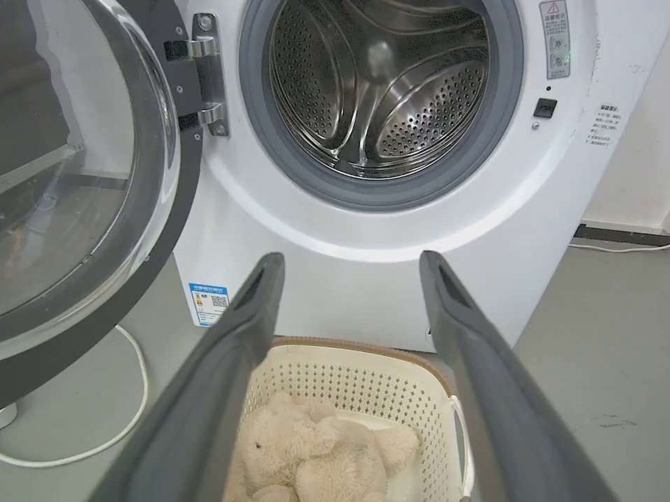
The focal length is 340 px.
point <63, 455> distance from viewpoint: 20.0 in
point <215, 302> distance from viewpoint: 24.4 in
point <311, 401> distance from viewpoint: 20.7 in
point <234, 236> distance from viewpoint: 20.8 in
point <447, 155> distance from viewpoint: 17.7 in
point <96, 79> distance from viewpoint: 11.6 in
